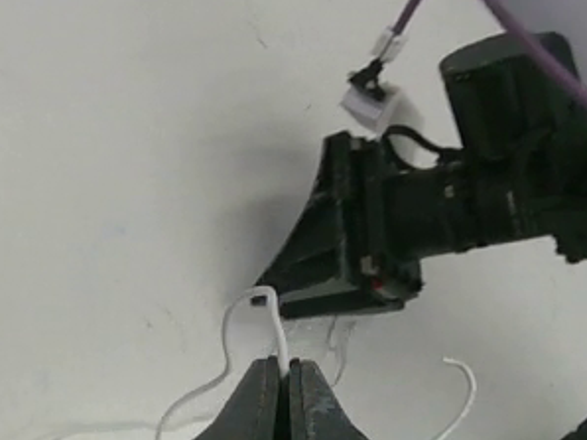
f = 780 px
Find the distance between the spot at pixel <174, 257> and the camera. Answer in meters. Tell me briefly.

The spot at pixel <174, 257> sits 0.551 meters from the camera.

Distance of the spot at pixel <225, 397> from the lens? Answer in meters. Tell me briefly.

From the lens, the spot at pixel <225, 397> is about 0.520 meters away.

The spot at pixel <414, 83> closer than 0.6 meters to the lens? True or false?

False.

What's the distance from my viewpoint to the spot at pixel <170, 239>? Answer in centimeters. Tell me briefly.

The distance between the lens and the spot at pixel <170, 239> is 55.5 centimeters.

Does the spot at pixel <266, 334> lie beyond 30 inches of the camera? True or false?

False.

